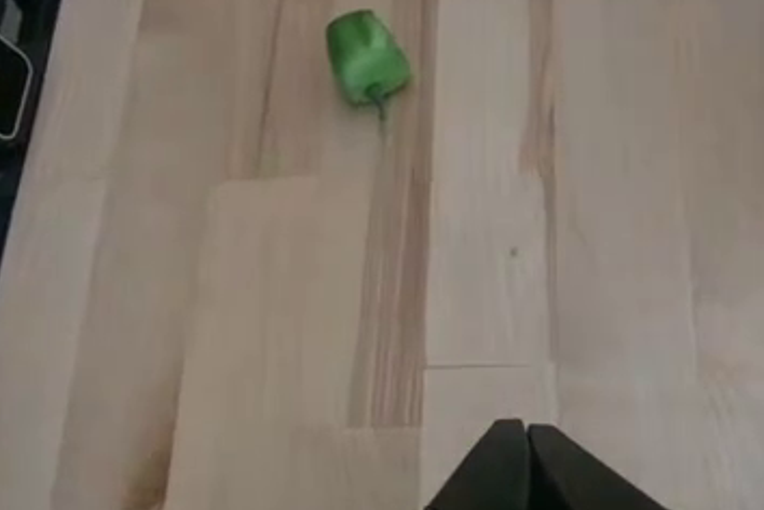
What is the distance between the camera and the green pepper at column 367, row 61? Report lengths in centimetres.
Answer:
26.6 centimetres.
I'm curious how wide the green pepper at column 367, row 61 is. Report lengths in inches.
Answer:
1.0 inches.
